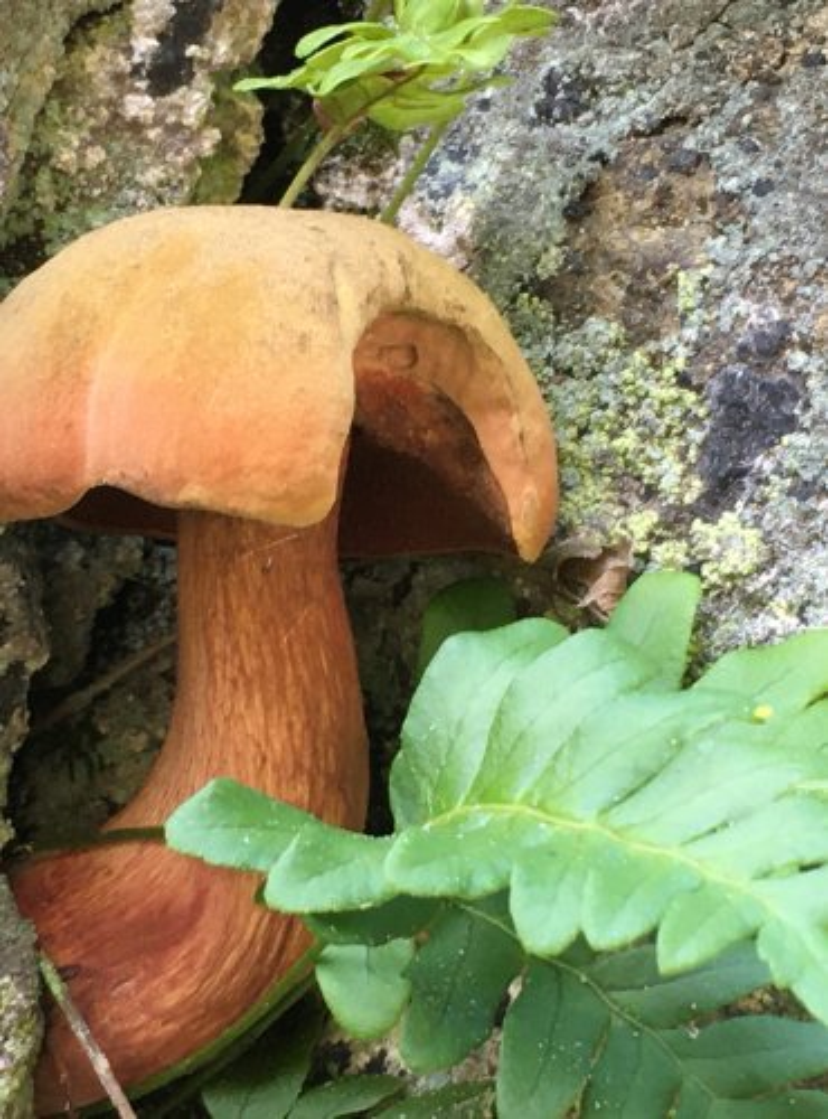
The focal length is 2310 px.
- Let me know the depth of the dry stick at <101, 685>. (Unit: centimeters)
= 40.9
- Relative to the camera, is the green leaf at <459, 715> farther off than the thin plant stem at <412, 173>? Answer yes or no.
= No.
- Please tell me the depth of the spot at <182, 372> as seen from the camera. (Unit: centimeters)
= 32.1
